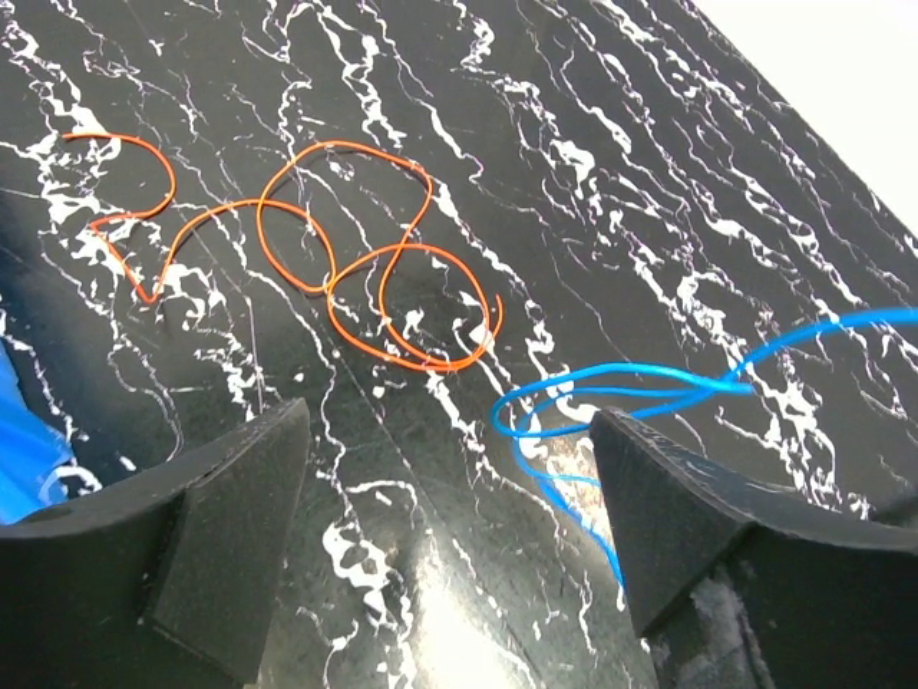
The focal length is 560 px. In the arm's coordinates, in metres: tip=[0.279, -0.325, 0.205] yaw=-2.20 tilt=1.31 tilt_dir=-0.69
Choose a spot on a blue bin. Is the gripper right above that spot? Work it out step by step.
Blue bin: at (33, 448)
Spot straight below the gripper: (383, 521)
Error right in the image ≈ -0.172 m
Error up in the image ≈ 0.021 m
Image right, in the arm's axes = (cos(yaw), sin(yaw)) = (cos(-2.20), sin(-2.20)) = (-0.589, -0.808)
Image up, in the arm's axes = (-sin(yaw), cos(yaw)) = (0.808, -0.589)
Move = error right · image right + error up · image up = -0.172 · (-0.589, -0.808) + 0.021 · (0.808, -0.589) = (0.118, 0.127) m
Target = tip + move = (0.279, -0.325) + (0.118, 0.127) = (0.397, -0.198) m
Distance to move = √(0.118² + 0.127²) = 0.173 m
Lined up (within 0.02 m)? 0.173 ≥ 0.02, so no
